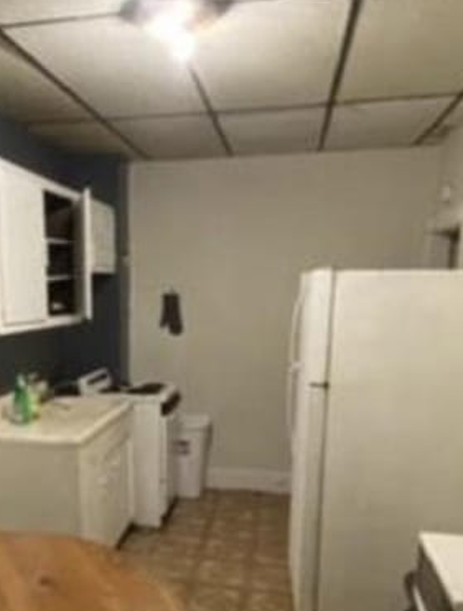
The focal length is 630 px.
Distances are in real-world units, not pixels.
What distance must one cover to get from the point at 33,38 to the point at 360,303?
155 cm

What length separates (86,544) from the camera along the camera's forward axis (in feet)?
4.67

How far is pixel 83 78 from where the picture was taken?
2724 mm

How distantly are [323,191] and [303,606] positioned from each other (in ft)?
8.95

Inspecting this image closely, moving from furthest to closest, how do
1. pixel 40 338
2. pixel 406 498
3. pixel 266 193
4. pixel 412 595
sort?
pixel 266 193, pixel 40 338, pixel 406 498, pixel 412 595

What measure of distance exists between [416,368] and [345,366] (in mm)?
269

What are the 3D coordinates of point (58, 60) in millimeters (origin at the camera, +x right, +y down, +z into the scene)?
(-671, -914, 2494)

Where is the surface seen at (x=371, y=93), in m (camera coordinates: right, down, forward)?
(0.60, -0.92, 3.12)

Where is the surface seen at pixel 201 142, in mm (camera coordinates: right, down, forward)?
(-206, -954, 4018)

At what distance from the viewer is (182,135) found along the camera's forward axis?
383cm

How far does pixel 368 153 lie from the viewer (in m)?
4.44

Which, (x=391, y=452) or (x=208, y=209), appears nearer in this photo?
(x=391, y=452)

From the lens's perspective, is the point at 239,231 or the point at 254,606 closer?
the point at 254,606

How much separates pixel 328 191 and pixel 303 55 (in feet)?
6.46

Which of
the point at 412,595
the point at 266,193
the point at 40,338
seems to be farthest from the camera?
the point at 266,193

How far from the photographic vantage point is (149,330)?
4629 mm

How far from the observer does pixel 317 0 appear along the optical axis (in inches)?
82.1

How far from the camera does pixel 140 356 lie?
15.2 feet

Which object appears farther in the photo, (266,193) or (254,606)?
(266,193)

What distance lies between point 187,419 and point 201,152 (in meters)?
1.79

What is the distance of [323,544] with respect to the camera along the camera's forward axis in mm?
2706

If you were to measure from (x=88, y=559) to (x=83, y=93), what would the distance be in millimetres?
2220

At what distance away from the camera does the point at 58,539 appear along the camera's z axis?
144cm
